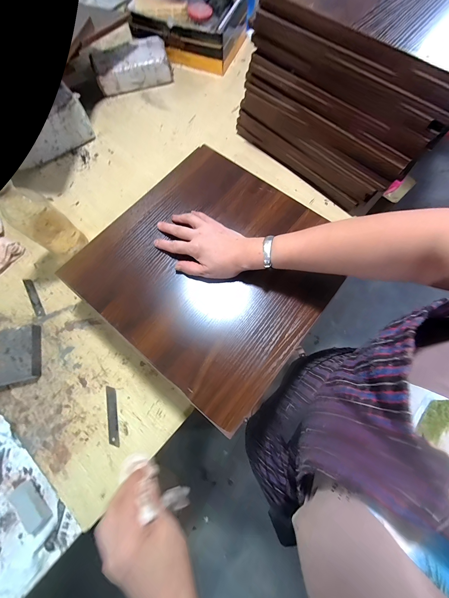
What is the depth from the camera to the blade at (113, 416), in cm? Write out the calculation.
Edges: (110, 387), (114, 446)
True span parallel to the image plane ≈ 10.5 cm
Apparent span = √((114 - 110)² + (446 - 387)²) = 59 px
Focal length ≈ 230 px
Distance from the camera = focal length × true span / apparent span = 230 × 10.5 / 59 = 40.9 cm
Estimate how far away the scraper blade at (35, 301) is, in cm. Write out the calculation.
Edges: (26, 279), (42, 318)
True span parallel to the image plane ≈ 8.6 cm
Apparent span = √((42 - 26)² + (318 - 279)²) = 42 px
Distance from the camera = focal length × true span / apparent span = 230 × 8.6 / 42 = 47.1 cm
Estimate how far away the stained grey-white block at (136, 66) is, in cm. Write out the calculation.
Edges: (95, 76), (168, 58)
True span parallel to the image plane ≈ 21.7 cm
Apparent span = √((168 - 95)² + (76 - 58)²) = 75 px
Distance from the camera = focal length × true span / apparent span = 230 × 21.7 / 75 = 66.5 cm
